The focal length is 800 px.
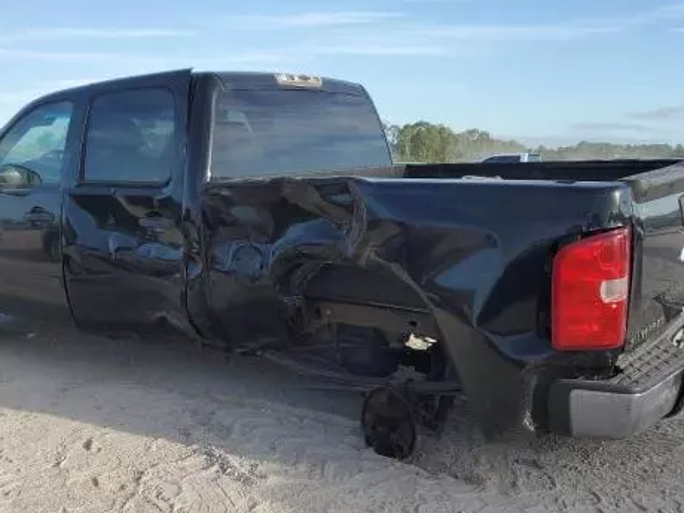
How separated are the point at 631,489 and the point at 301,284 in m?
1.83

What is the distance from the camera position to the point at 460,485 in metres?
3.74

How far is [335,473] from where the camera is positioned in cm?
386

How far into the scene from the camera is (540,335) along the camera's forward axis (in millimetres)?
3337

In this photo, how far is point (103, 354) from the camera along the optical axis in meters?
6.03

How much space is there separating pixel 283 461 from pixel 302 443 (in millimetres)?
235

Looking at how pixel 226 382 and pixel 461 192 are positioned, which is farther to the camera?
pixel 226 382

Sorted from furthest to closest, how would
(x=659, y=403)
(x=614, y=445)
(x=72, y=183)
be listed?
(x=72, y=183) → (x=614, y=445) → (x=659, y=403)

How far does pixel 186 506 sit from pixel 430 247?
1585mm

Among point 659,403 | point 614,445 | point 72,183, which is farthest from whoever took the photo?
point 72,183

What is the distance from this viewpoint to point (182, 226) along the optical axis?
4428 mm

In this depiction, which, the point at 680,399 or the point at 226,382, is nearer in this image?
the point at 680,399

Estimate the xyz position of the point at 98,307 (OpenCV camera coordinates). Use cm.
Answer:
(-152, 31, 490)

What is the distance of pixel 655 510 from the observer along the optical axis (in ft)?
11.5

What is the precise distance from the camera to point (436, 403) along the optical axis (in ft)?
13.2

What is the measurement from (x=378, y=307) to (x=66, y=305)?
228cm

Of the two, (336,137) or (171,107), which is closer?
(171,107)

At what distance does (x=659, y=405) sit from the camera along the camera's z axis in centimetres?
344

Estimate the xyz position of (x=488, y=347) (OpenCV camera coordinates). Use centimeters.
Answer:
(62, 39, 343)

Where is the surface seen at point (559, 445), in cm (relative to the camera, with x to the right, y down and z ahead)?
(113, 98, 420)

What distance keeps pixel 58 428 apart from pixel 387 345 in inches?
76.0

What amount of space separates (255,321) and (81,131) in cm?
181

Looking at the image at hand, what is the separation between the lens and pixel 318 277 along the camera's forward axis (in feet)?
13.5
